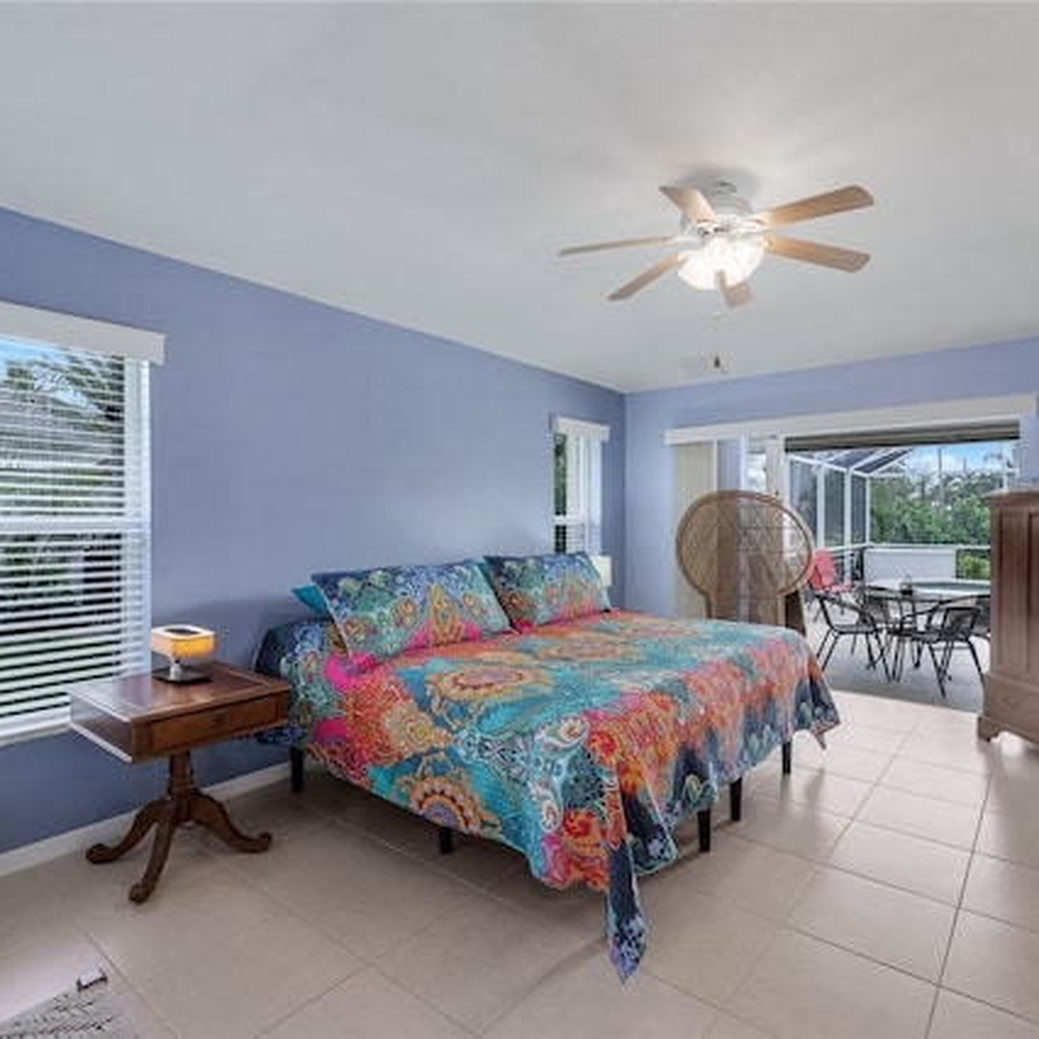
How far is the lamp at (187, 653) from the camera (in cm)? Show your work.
Opposite edges: (150, 646), (215, 646)
True size ≈ 25.5 cm
Apparent size = 215 - 150 = 65 px
Focal length ≈ 660 px
Distance from the camera = focal length · true size / apparent size = 660 · 25.5 / 65 = 258.9 cm
